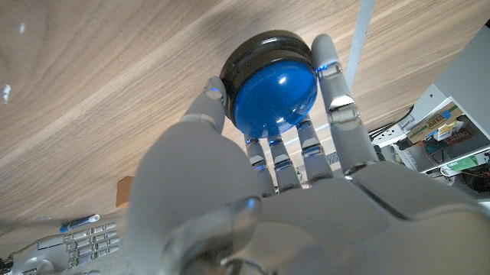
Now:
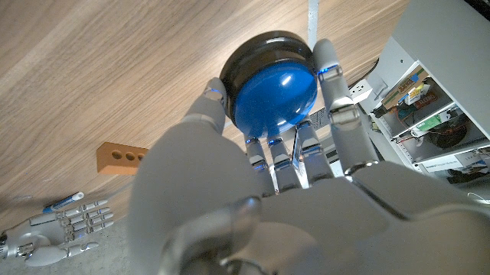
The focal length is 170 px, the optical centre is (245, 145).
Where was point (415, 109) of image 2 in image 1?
[445, 145]
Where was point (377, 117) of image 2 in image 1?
[400, 149]
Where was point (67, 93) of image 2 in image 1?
[99, 139]
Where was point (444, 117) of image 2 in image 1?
[481, 159]
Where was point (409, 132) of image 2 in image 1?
[438, 170]
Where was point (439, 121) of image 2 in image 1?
[476, 163]
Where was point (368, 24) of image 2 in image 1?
[408, 78]
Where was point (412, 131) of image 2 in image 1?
[442, 169]
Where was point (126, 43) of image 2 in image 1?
[161, 100]
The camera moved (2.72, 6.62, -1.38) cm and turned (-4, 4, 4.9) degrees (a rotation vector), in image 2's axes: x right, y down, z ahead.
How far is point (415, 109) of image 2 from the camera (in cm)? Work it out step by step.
In image 1: (445, 145)
Lens distortion: small
Corrected for the turn = (445, 145) rotated by (4, -4, -4.9) degrees = (419, 118)
Disparity in y = 118 − 109 = 9 px, too small to triangulate
Depth by eye ≈ 178.7 cm
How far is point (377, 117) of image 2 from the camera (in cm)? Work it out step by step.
In image 1: (400, 149)
Lens distortion: small
Corrected for the turn = (400, 149) rotated by (4, -4, -4.9) degrees = (379, 125)
Disparity in y = 125 − 117 = 8 px, too small to triangulate
Depth by eye ≈ 196.3 cm
